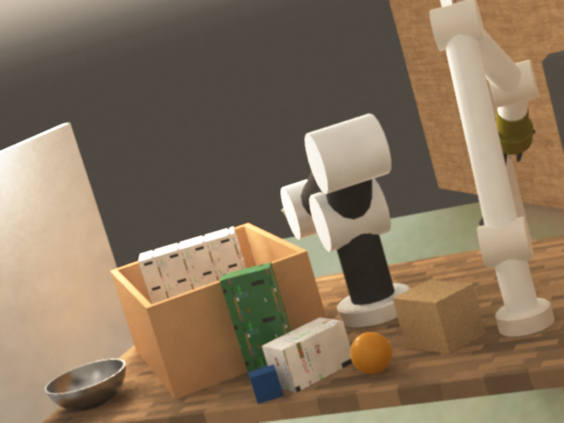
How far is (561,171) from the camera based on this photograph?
591.1cm

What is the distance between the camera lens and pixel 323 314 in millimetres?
2175

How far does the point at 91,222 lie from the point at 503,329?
45.19 inches

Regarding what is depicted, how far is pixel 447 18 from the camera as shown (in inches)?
76.54

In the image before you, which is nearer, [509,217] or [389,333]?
[509,217]

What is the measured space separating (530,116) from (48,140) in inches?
148.80

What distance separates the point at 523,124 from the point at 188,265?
681 mm

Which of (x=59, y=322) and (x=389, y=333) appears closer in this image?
(x=389, y=333)

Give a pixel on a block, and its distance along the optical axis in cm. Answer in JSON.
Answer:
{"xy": [265, 384], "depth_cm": 196.9}

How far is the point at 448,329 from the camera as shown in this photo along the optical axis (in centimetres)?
194.1

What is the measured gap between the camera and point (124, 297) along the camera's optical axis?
236.3 centimetres

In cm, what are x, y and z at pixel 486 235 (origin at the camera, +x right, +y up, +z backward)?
(32.1, -3.8, -191.4)

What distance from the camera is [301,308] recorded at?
2.162 m

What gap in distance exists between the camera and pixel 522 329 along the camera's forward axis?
1.920 m

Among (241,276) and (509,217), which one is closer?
(509,217)

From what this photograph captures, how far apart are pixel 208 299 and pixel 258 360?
0.449 ft

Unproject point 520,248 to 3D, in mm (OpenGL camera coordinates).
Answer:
(370, -58, -1899)

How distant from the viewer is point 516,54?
19.478ft
